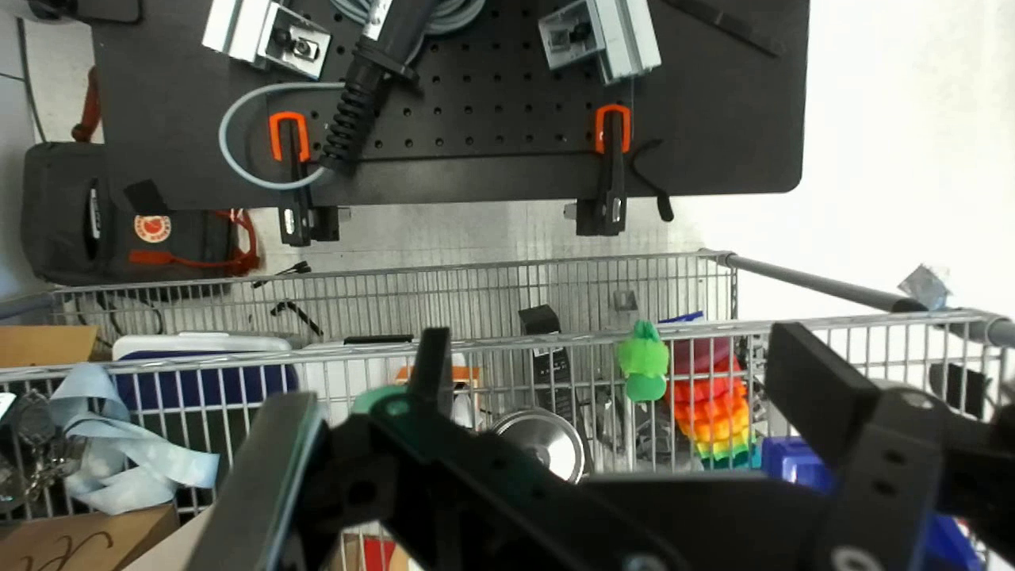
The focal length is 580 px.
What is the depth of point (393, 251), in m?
1.24
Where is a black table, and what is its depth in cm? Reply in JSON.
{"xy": [476, 178], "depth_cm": 51.3}
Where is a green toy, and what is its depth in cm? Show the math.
Location: (643, 360)
Endpoints: (636, 322), (654, 401)
Size in the image = √((654 - 636)² + (401 - 322)²) = 81 px
Actual size ≈ 7.6 cm
Distance = focal length × actual size / size in the image = 580 × 7.6 / 81 = 54.4 cm
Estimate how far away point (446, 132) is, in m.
0.50
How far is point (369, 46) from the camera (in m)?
0.44
